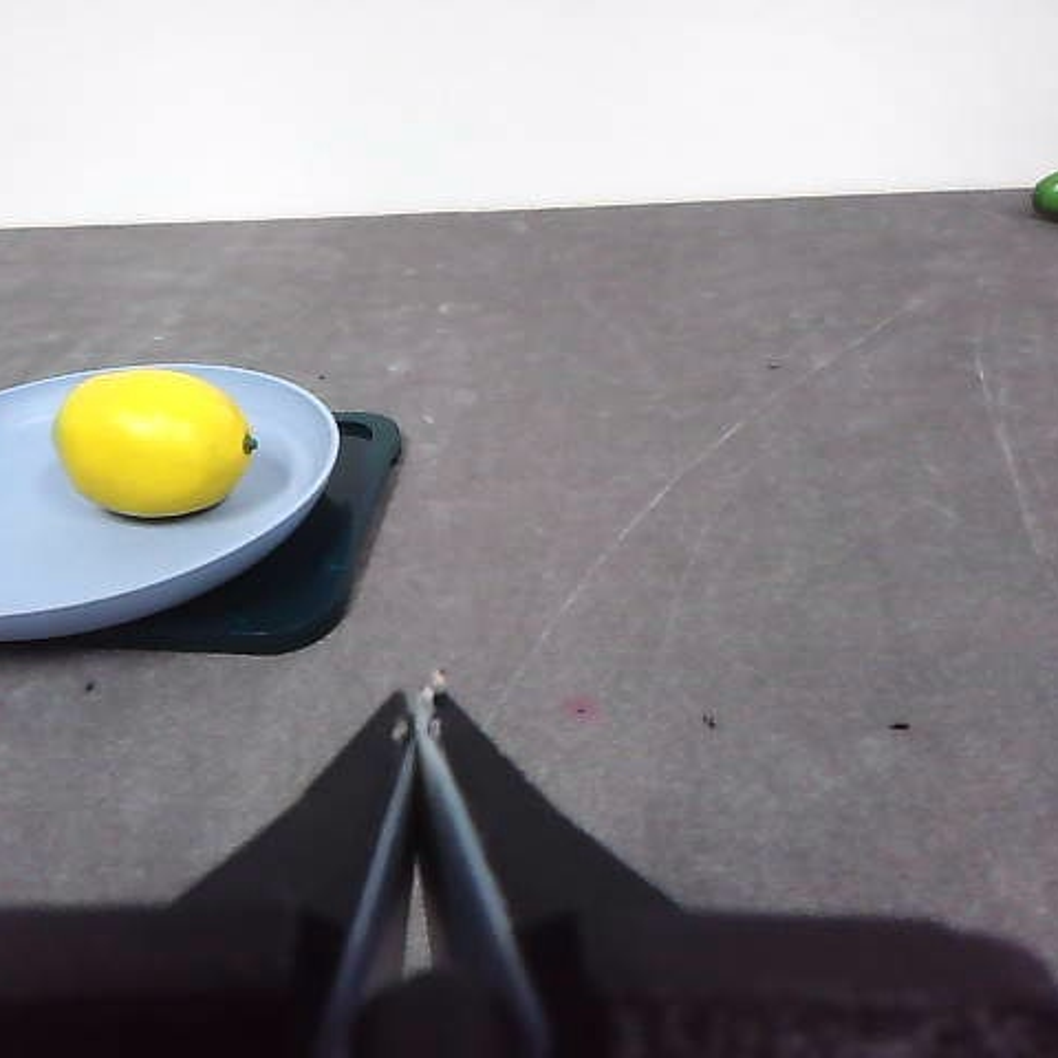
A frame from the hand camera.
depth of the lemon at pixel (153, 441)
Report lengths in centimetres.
36.1 cm.
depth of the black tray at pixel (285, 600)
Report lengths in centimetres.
35.2 cm.
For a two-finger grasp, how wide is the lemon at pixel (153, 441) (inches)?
2.9 in.
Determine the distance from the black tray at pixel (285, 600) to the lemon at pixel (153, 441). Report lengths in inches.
3.0 in.
